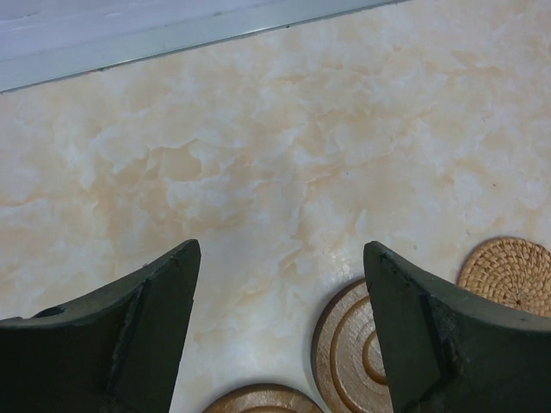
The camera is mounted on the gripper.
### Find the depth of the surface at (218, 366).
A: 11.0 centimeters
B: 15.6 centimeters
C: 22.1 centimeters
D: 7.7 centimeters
C

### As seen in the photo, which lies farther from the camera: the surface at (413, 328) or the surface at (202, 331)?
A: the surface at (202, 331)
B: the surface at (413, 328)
A

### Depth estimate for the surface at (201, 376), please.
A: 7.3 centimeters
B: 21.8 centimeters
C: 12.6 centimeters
B

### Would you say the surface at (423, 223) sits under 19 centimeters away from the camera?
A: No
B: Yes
A

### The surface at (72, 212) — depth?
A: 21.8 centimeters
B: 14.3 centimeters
A

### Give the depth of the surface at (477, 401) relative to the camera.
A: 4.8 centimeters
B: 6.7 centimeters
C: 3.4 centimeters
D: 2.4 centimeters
B

